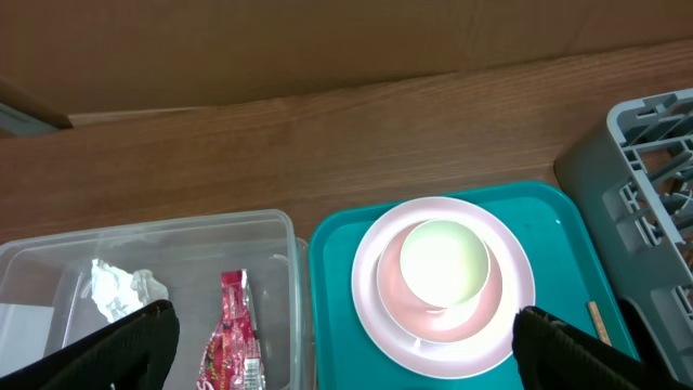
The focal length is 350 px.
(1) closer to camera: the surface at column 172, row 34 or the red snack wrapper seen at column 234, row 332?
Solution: red snack wrapper seen at column 234, row 332
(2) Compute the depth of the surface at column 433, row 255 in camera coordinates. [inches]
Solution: 11.9
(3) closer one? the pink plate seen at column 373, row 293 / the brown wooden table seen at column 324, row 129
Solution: pink plate
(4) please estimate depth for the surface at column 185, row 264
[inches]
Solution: 16.9
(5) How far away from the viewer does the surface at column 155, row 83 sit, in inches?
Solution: 19.9
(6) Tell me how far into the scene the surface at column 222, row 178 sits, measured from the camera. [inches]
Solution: 18.8
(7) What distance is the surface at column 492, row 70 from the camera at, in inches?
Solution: 19.2
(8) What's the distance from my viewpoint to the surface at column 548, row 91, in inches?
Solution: 18.3
